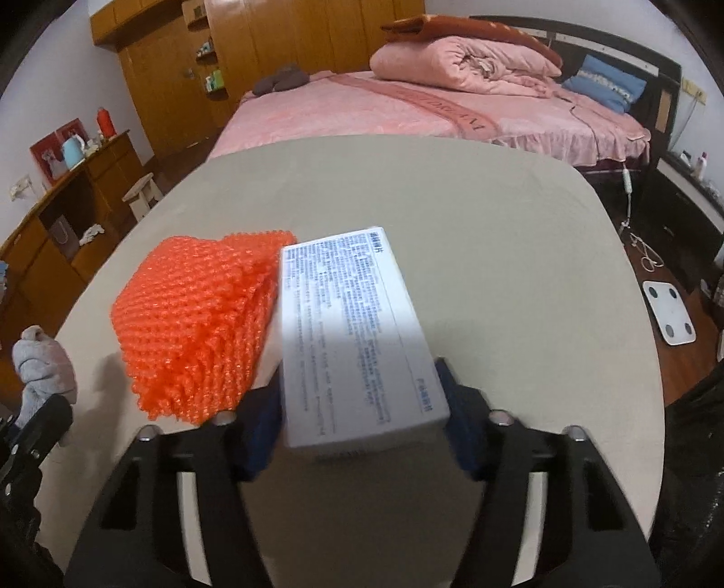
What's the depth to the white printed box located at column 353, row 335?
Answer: 0.106 metres
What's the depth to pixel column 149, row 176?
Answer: 1.373 metres
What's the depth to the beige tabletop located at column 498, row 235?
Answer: 0.176 metres
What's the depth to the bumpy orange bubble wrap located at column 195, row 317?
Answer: 0.116 metres
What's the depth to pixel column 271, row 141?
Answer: 0.534 metres
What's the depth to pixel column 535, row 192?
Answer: 0.206 metres
